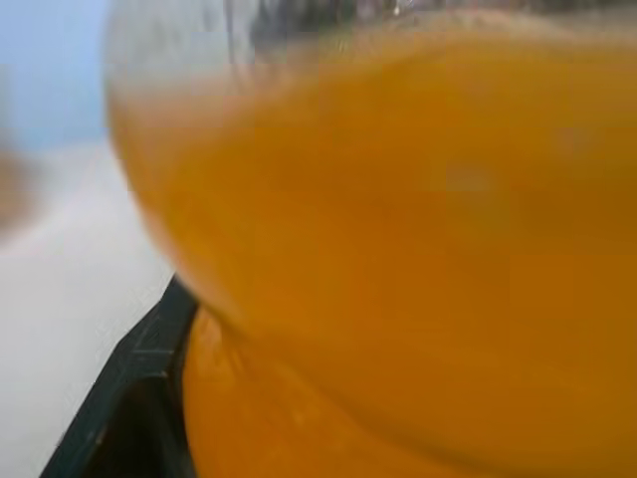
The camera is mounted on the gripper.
[request] Along the viewing direction, how far away is pixel (539, 404)? Tell me briefly.
[reply] The camera is separated from pixel (539, 404) by 10.0 cm.
[request] Give me the direct distance from pixel (539, 404) to pixel (152, 360). Tell me briefly.
[reply] The Euclidean distance from pixel (539, 404) to pixel (152, 360) measures 9.5 cm.
[request] So how far away from us is pixel (458, 432) in this picture? Answer in a sentence.
[reply] From the look of it, pixel (458, 432) is 7.8 cm from the camera.
[request] what depth is pixel (152, 360) at
Answer in a sentence.
[reply] Relative to the camera, pixel (152, 360) sits at a depth of 6.2 cm.
[request] Tell me the distance from the viewpoint to pixel (183, 346). Answer in a sentence.
[reply] Relative to the camera, pixel (183, 346) sits at a depth of 6.9 cm.
[request] Where along the depth axis is pixel (627, 317), counting from the camera? Tell me briefly.
[reply] Measured from the camera, pixel (627, 317) is 12.2 cm away.
[request] is pixel (585, 442) closer than 16 cm to the camera
[reply] yes
[request] Let me know the depth of pixel (611, 448). Tell me briefly.
[reply] Looking through the camera, pixel (611, 448) is about 9.0 cm away.
